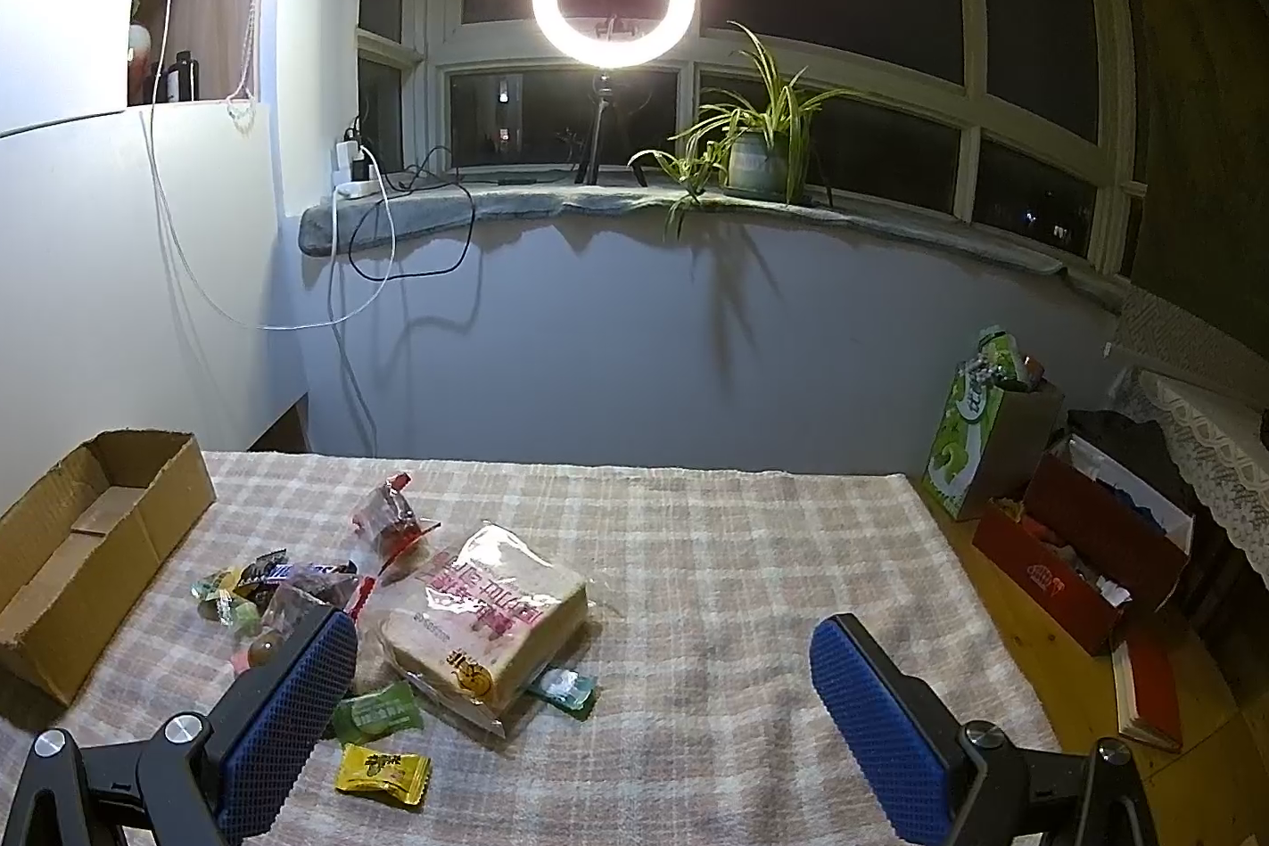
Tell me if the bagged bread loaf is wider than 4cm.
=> yes
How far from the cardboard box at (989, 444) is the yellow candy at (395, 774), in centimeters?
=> approximately 88.3cm
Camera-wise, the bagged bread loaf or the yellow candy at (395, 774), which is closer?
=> the yellow candy
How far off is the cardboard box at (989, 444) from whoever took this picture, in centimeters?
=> approximately 68.6cm
